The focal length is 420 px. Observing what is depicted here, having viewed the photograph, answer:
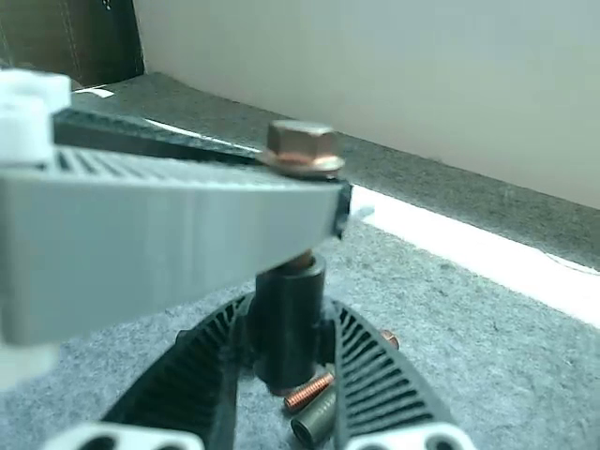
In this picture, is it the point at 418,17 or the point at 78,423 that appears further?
the point at 418,17

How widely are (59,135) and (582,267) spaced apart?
369mm

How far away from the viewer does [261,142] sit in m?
0.510

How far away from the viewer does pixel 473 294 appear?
307 millimetres

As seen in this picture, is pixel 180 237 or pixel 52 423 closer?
pixel 180 237

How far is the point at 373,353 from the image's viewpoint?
9.8cm

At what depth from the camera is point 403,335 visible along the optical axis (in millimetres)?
273

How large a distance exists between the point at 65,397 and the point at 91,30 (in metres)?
0.612

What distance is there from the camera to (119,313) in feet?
0.186

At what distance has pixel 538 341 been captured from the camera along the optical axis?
0.274m

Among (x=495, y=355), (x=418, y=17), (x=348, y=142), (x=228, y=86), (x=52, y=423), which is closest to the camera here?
(x=52, y=423)

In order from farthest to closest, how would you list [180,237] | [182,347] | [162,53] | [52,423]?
[162,53] → [52,423] → [182,347] → [180,237]

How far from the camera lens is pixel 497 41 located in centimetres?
39.8

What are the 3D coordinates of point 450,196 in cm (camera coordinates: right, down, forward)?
(13.9, -2.9, 42.2)

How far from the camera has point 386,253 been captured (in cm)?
34.3

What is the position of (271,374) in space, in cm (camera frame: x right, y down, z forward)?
(-1.1, 4.0, 11.5)

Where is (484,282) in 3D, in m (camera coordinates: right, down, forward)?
(0.130, 0.043, 0.319)

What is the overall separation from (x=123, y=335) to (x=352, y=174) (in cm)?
27.6

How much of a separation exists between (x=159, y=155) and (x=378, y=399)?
2.76 inches

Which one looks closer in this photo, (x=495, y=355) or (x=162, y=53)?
(x=495, y=355)

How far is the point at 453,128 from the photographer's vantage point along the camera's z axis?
1.510ft

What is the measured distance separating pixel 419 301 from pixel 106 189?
0.274 metres

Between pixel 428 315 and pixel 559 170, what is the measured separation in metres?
0.238
